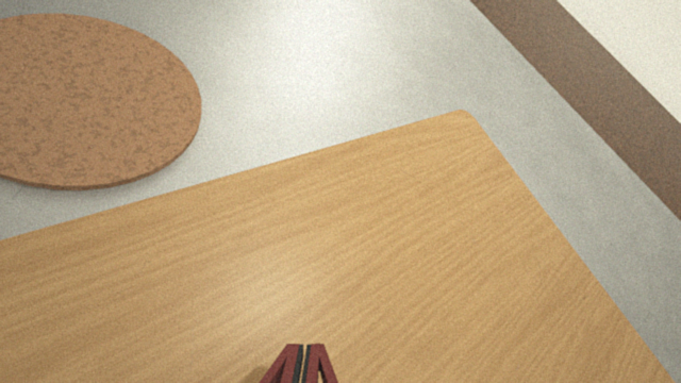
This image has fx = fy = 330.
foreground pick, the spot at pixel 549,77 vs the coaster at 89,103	the coaster at 89,103
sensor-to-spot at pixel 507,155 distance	0.281 m
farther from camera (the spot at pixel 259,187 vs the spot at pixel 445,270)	the spot at pixel 445,270
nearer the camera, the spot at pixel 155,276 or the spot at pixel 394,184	the spot at pixel 155,276
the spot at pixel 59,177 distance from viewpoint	0.130 m
